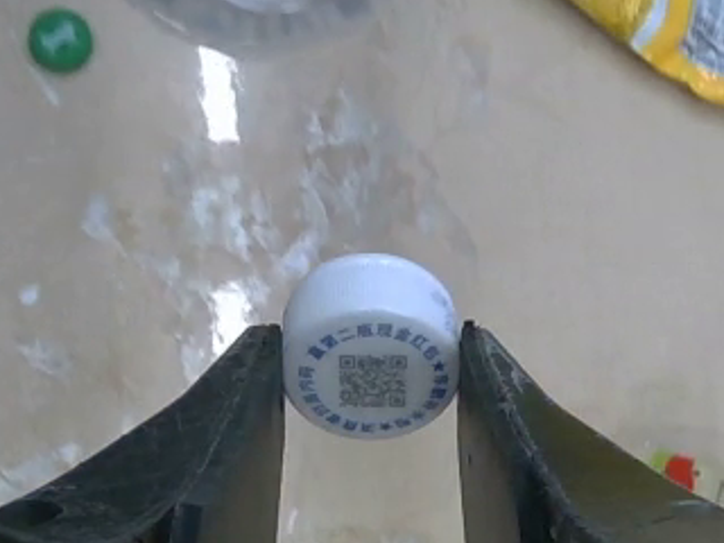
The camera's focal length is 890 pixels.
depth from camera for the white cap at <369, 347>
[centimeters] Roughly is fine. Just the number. 14
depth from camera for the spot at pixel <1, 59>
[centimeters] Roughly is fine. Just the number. 43
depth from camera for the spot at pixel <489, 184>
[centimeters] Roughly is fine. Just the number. 50
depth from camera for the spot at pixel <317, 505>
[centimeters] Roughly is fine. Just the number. 45
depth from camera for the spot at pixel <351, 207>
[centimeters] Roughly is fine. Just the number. 47
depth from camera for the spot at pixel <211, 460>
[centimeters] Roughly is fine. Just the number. 9
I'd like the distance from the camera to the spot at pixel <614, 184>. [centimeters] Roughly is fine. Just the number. 52
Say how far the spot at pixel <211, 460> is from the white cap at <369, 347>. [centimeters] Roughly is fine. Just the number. 5
